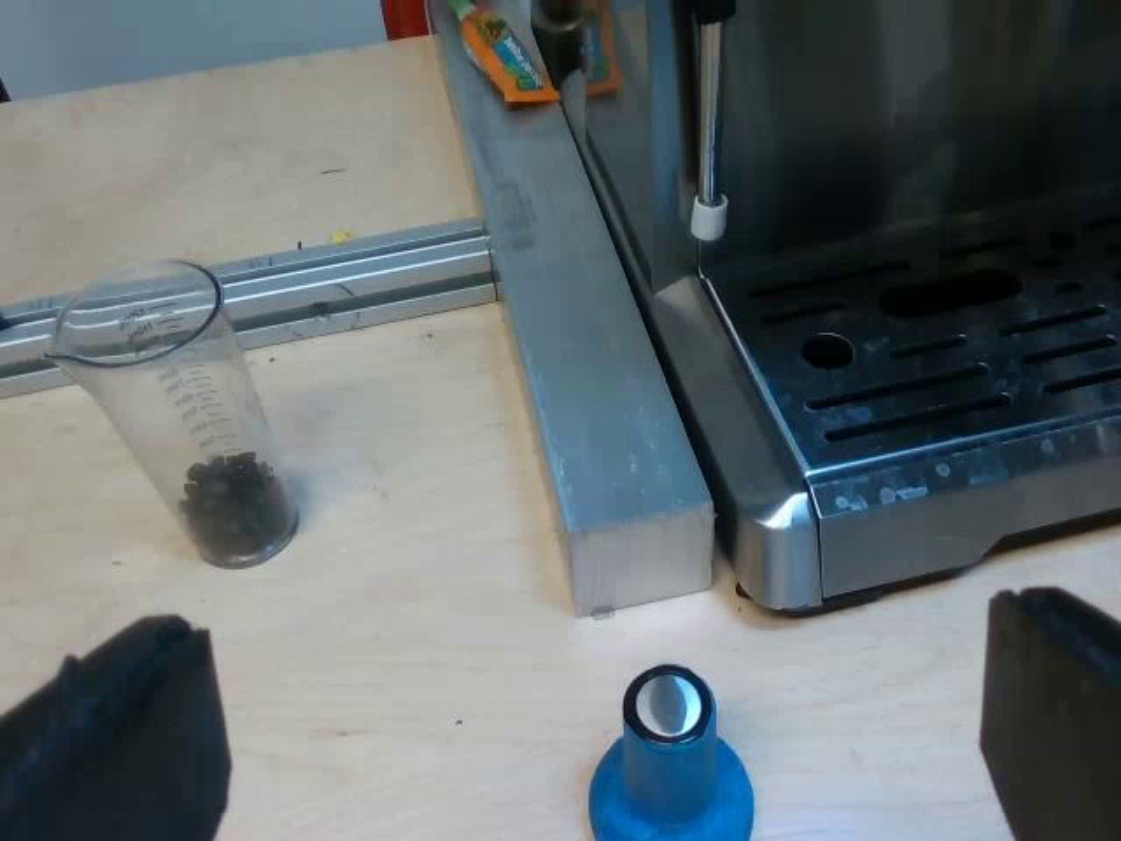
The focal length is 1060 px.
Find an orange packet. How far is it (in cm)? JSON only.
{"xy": [496, 51], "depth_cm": 54.2}
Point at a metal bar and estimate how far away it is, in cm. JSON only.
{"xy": [372, 281], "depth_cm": 48.4}
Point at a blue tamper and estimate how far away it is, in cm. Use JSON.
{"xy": [671, 780], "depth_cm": 28.9}
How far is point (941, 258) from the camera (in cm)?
41.9
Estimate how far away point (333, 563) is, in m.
0.41
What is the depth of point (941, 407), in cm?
36.7
